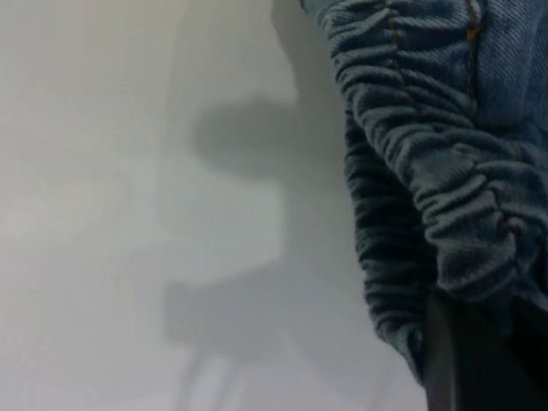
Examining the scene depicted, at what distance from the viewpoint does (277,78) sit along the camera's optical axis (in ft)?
0.691

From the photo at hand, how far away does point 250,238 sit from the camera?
21.4 centimetres

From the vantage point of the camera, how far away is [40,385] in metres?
0.218

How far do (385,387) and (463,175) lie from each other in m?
0.122

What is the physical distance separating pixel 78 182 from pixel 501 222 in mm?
161

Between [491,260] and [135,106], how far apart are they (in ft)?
0.496

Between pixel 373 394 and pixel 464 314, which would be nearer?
pixel 464 314

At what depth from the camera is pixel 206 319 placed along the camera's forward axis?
0.707 feet

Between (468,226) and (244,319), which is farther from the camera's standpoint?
(244,319)

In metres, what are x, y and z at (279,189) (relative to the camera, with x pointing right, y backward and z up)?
(0.002, -0.212, 0.007)

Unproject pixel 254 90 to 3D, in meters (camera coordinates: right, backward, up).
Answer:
(-0.008, -0.212, 0.046)

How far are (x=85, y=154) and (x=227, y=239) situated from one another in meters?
0.066

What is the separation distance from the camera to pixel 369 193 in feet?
0.520

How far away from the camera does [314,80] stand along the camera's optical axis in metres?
0.211

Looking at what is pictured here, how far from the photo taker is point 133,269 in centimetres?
21.5

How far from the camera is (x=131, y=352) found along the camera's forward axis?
0.710 ft
